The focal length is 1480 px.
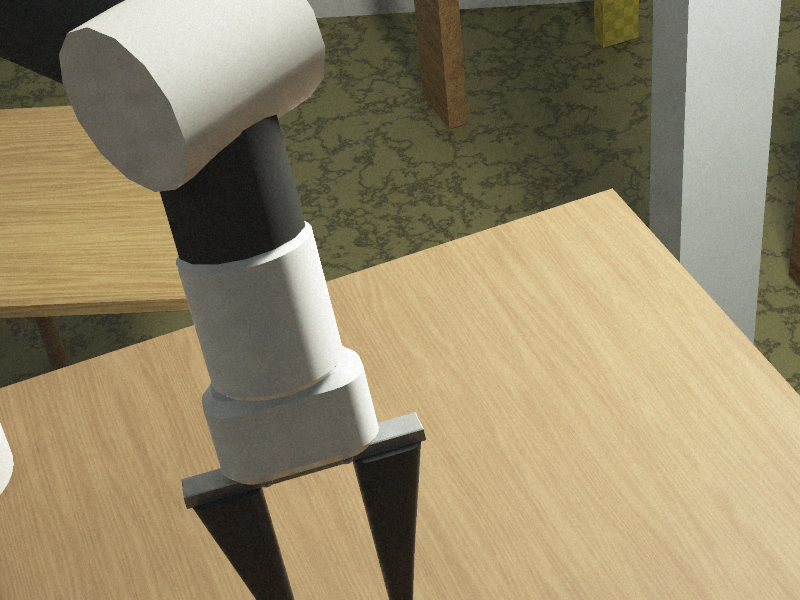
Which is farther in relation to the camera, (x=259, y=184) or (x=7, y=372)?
(x=7, y=372)

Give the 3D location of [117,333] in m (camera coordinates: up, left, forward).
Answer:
(-0.054, 0.452, 2.375)

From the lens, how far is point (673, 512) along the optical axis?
86.2cm

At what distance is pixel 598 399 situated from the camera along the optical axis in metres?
0.938

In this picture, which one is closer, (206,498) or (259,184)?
(259,184)

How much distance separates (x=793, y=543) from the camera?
0.837 metres

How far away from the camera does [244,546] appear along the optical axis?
0.615 m

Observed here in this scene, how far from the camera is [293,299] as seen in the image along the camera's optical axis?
56.8cm

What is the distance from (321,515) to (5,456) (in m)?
0.204

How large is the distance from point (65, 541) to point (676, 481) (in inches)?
14.44

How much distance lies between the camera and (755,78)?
5.739 feet

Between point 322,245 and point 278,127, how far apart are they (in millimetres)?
1938

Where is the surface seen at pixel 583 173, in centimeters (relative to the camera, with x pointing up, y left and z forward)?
(22.0, -31.9, 258.1)

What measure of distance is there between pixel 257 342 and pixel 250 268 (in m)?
0.030

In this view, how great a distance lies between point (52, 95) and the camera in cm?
294.6

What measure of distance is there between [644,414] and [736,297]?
108.7 centimetres

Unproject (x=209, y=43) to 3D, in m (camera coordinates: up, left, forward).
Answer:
(0.090, 0.067, 0.522)

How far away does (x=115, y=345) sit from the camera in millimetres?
2354

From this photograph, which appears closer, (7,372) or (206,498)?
(206,498)

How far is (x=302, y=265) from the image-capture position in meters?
0.569

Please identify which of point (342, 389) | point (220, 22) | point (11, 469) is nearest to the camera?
point (220, 22)

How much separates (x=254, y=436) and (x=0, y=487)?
15.15 inches

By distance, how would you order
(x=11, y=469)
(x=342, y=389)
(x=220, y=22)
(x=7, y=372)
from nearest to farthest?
(x=220, y=22) → (x=342, y=389) → (x=11, y=469) → (x=7, y=372)
